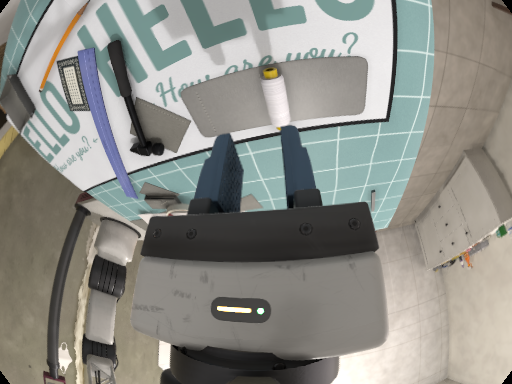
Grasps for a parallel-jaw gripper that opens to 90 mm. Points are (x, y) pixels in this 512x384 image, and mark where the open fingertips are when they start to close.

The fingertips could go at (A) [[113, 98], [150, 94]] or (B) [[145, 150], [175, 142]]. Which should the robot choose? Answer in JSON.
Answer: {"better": "A", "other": "finger_hits_object"}

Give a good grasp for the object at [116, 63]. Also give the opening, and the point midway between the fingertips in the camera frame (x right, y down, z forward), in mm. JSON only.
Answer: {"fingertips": [[121, 102], [142, 100]], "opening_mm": 32, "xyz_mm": [-147, -107, 171]}

